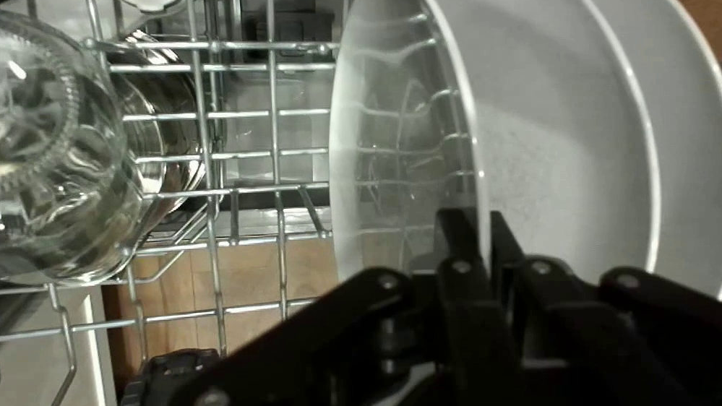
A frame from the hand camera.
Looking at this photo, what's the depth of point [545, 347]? 11.0 cm
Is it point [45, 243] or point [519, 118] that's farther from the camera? point [519, 118]
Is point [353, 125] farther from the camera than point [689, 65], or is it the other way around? point [353, 125]
